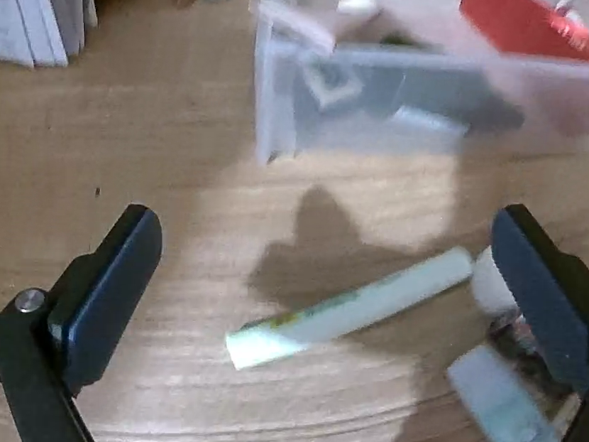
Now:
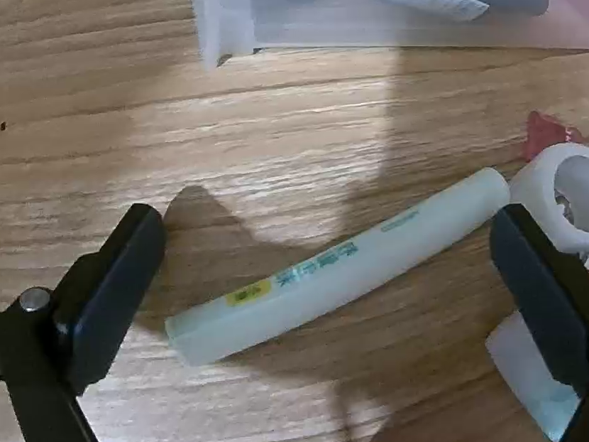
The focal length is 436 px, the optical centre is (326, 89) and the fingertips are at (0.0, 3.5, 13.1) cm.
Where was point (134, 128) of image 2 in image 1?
[201, 204]
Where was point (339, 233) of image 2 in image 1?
[349, 286]
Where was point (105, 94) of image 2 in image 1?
[179, 176]
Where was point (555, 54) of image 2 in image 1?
[530, 156]
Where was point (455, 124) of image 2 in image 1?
[440, 213]
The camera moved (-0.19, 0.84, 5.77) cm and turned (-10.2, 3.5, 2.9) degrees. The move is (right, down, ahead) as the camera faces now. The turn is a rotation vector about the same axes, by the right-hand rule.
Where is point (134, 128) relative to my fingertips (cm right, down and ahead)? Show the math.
Same point in image 1: (201, 204)
Lens distortion: too large to triangulate
Estimated depth ~ 13.7 cm
Right of the camera ~ -6.5 cm
Down from the camera ~ 1.3 cm
Offset = (right, down, depth) - fingertips = (-6.5, 1.3, 13.7) - (0.0, 3.5, 13.1) = (-6.5, -2.2, 0.6) cm
Is that point where the fingertips would close? no
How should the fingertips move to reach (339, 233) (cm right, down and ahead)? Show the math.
Same point in image 1: (349, 286)
Lens distortion: too large to triangulate
Estimated depth ~ 12.7 cm
Right of the camera = (x - centre x) * depth / focal length = (339 - 326) * 12.7 / 436 = 0.4 cm
Down from the camera = (y - centre y) * depth / focal length = (233 - 89) * 12.7 / 436 = 4.2 cm
Offset = (right, down, depth) - fingertips = (0.4, 4.2, 12.7) - (0.0, 3.5, 13.1) = (0.4, 0.7, -0.4) cm
Is that point where the fingertips would close? yes
